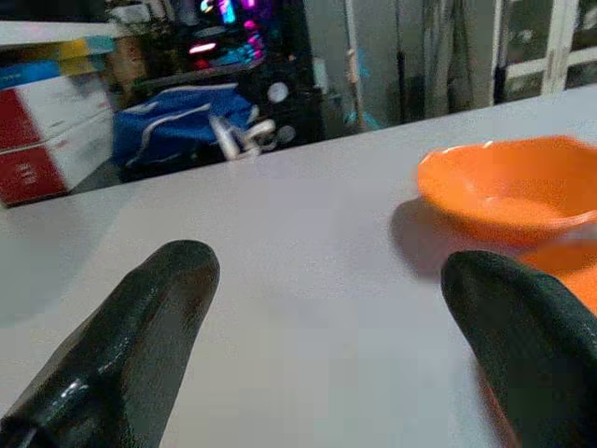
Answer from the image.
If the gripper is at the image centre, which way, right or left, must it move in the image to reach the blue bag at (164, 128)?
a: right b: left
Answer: b
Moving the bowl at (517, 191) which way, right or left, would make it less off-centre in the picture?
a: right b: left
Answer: b
